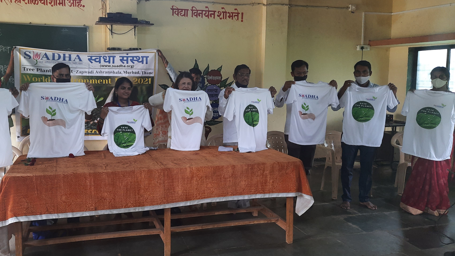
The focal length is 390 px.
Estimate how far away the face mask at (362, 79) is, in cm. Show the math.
Edges: (355, 78), (370, 77)
Physical size ≈ 16.8 cm
Size in pixels = √((370 − 355)² + (78 − 77)²) = 15 px
Distance from the camera = focal length × physical size ÷ size in pixels = 390 × 16.8 ÷ 15 = 436.8 cm
